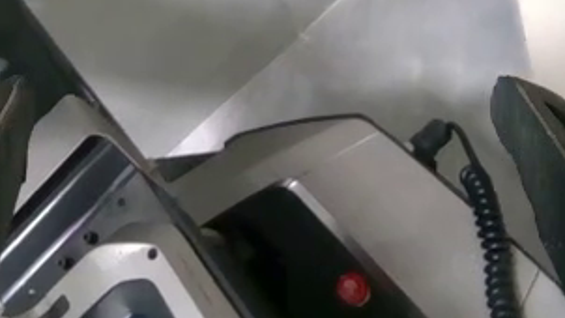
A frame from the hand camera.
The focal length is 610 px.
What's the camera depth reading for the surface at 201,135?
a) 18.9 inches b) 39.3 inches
b
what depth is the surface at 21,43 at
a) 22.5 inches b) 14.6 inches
a
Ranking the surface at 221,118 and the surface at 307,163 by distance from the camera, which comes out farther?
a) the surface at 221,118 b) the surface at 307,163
a
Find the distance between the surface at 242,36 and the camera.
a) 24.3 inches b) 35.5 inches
b
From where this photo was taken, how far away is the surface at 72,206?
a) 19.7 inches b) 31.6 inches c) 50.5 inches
a
